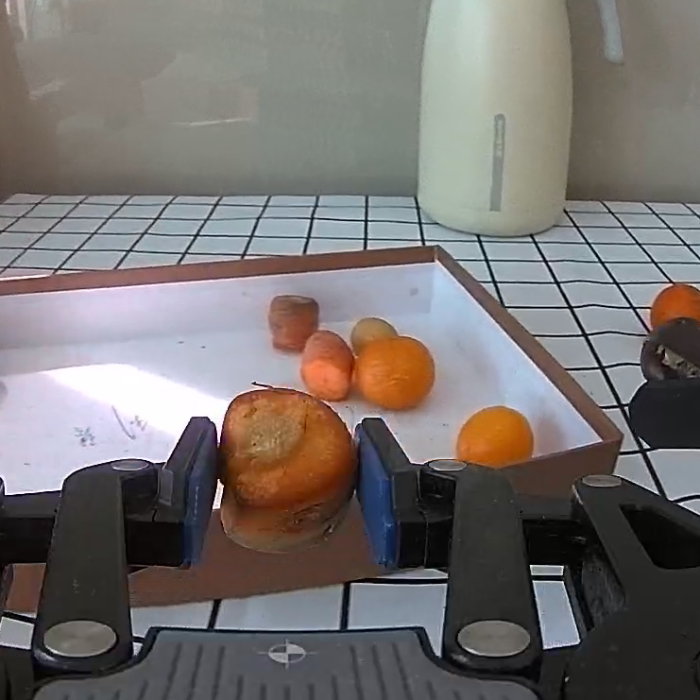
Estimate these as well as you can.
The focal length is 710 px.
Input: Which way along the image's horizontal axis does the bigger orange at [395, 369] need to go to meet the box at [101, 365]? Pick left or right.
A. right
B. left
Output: B. left
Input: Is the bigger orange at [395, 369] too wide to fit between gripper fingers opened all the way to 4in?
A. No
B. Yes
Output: A. No
